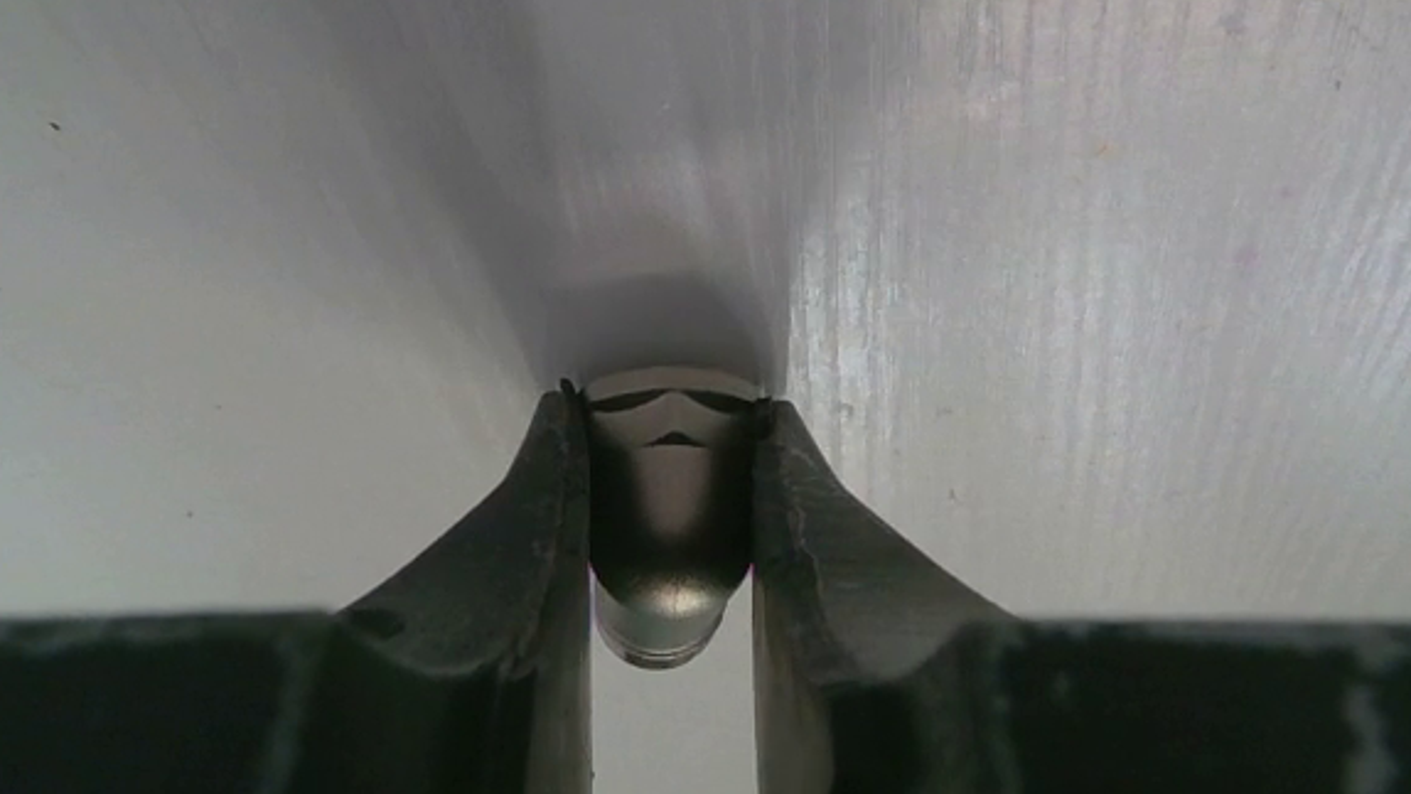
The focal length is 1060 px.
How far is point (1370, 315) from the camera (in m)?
0.136
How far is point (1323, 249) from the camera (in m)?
0.128
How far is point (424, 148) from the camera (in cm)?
12.0
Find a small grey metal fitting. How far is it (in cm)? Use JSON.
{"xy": [669, 522], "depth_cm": 13.3}
